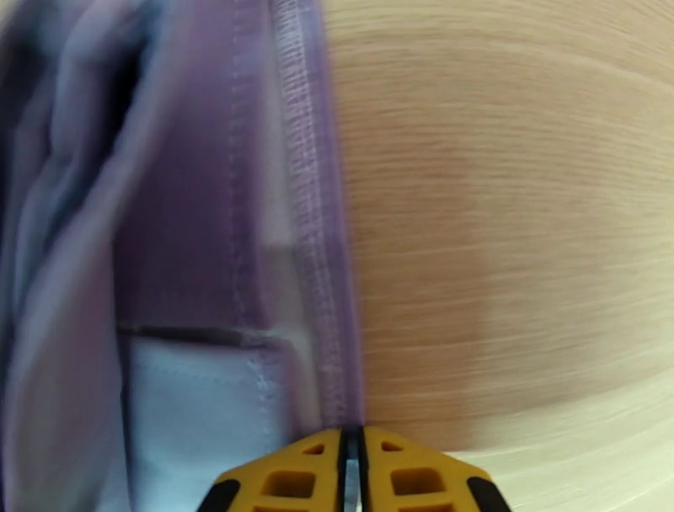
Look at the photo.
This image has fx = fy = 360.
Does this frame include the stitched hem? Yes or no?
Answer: yes
